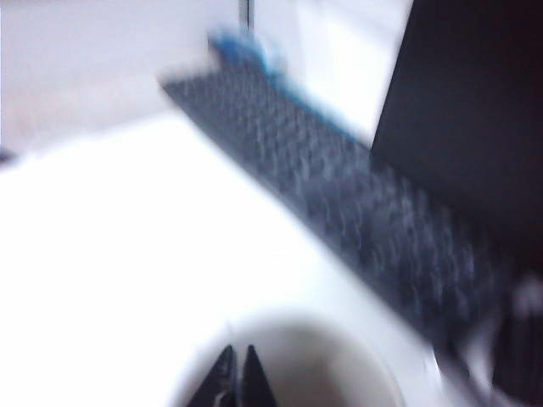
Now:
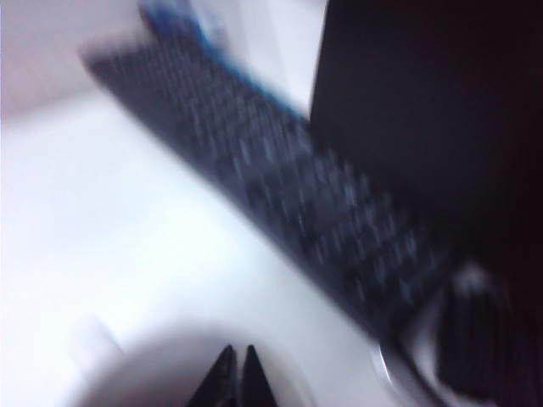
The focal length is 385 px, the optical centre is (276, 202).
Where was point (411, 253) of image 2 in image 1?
[470, 269]
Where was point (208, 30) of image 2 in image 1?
[270, 57]
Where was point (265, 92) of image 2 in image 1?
[324, 115]
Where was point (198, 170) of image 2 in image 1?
[261, 182]
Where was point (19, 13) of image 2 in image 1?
[104, 41]
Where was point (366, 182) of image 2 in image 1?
[423, 200]
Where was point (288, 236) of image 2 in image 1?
[346, 246]
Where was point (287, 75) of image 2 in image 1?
[343, 99]
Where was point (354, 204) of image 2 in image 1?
[410, 220]
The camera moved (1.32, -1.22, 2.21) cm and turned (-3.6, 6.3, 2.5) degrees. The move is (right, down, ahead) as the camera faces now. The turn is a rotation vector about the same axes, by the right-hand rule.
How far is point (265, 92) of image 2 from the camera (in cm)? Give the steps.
In image 1: (324, 115)
Lens distortion: small
Without the rotation = (324, 115) rotated by (3.6, -6.3, -2.5) degrees = (277, 89)
Disparity in x = 277 - 265 = 12 px
Pixels from centre = 277 - 276 = 1 px
Depth = (focal length · move right - pixels from centre · move ahead) / disparity = (385 · 1.32 - 1 · 2.21) / 12 = (508.2 - 2.21) / 12 = 505.99 / 12 = 42.2 cm
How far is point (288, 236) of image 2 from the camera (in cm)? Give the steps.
In image 1: (346, 246)
Lens distortion: small
Without the rotation = (346, 246) rotated by (3.6, -6.3, -2.5) degrees = (304, 219)
Disparity in y = 219 - 236 = -17 px
Pixels from centre = 219 - 202 = 17 px
Depth = (focal length · move down - pixels from centre · move ahead) / disparity = (385 · (-1.22) - 17 · 2.21) / (-17) = (-469.7 - 37.57) / (-17) = -507.27 / (-17) = 29.8 cm
